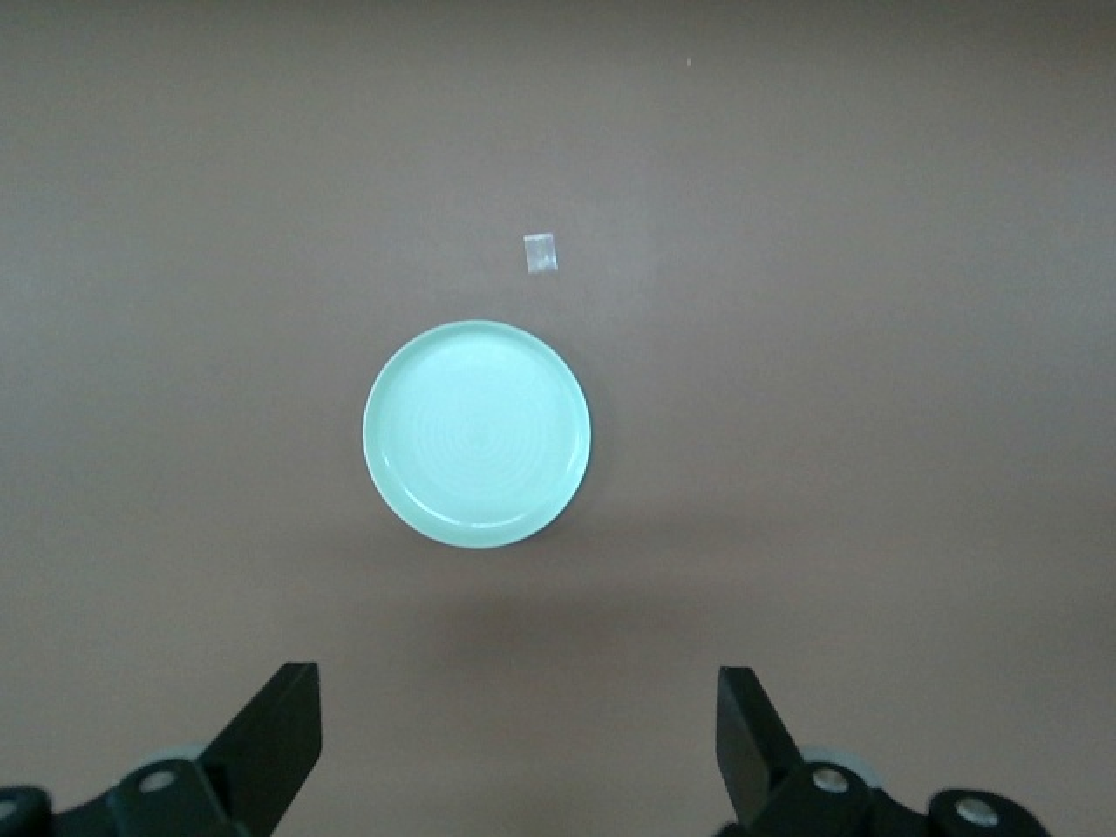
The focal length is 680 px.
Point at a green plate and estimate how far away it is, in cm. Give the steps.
Position in the image: (476, 435)
Edge pixels: (361, 435), (592, 435)
Size in the image = 592 - 361 = 231 px
Actual size ≈ 18.7 cm
Distance = focal length · actual size / size in the image = 680 · 18.7 / 231 = 55.0 cm
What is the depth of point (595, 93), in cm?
54.0
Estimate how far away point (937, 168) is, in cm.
54.7
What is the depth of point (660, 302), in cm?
55.4
